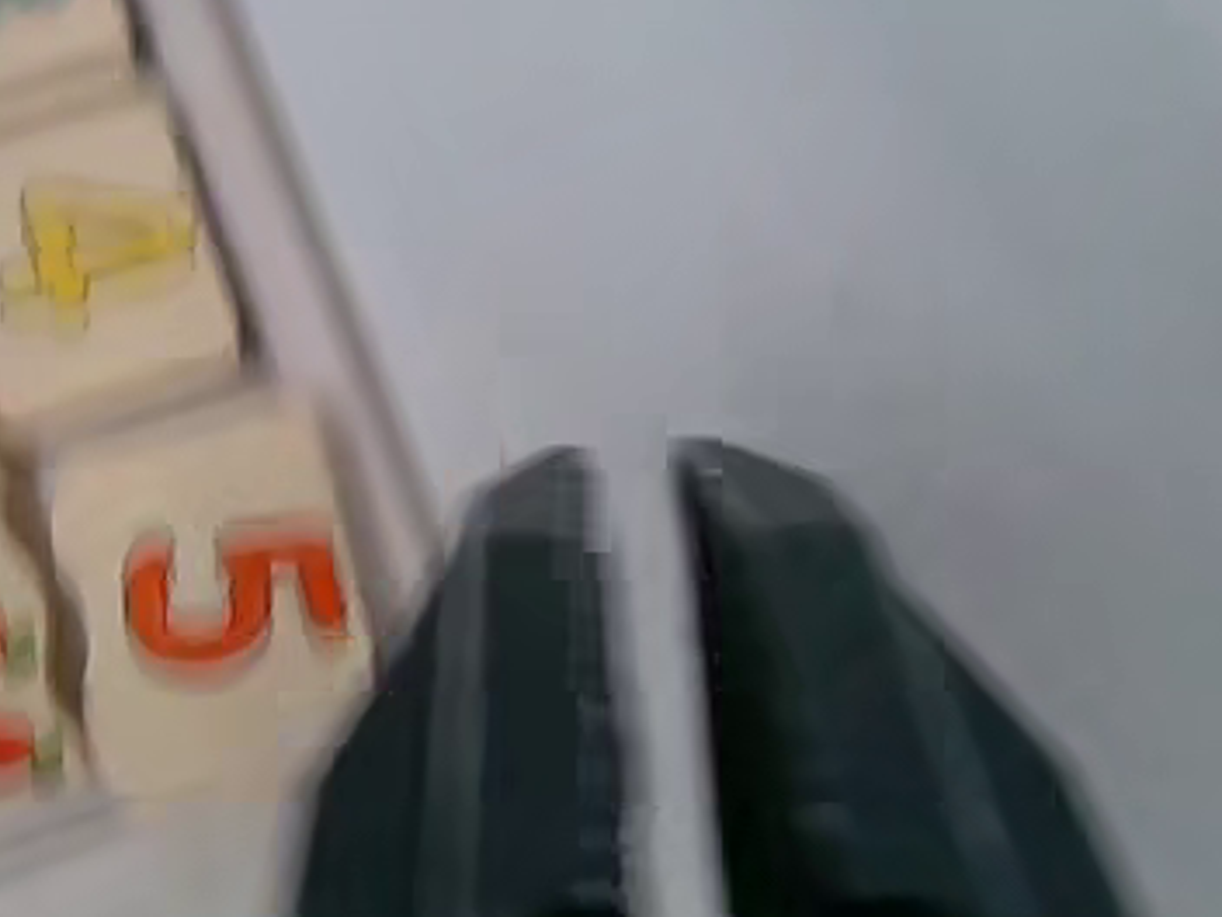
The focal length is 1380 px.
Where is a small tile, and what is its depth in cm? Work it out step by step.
Location: (203, 560)
Edge pixels: (89, 632), (353, 574)
Apparent size = √((353 − 89)² + (632 − 574)²) = 270 px
True size ≈ 2.6 cm
Depth = focal length × true size / apparent size = 1380 × 2.6 / 270 = 13.3 cm
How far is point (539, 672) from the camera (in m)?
0.073
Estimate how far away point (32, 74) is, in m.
0.150
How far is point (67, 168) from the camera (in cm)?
14.7
